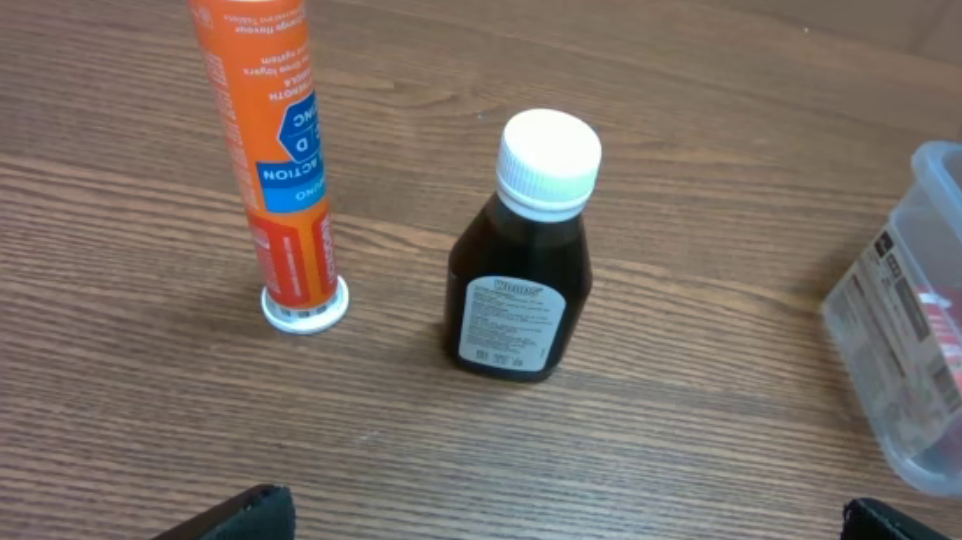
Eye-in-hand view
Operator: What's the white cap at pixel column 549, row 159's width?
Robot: Approximately 1.1in.
